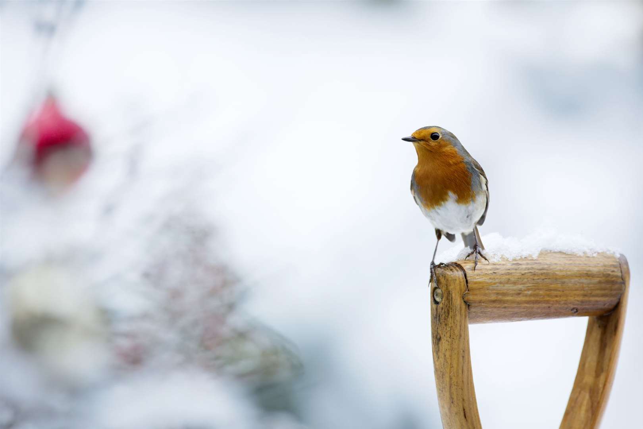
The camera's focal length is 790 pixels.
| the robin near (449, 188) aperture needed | 4.8 centimeters |
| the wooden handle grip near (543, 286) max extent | 10.1 centimeters |
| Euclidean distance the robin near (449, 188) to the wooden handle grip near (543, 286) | 8.4 centimeters |
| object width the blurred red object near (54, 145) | 6.7 centimeters |
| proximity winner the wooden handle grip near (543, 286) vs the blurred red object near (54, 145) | the wooden handle grip |
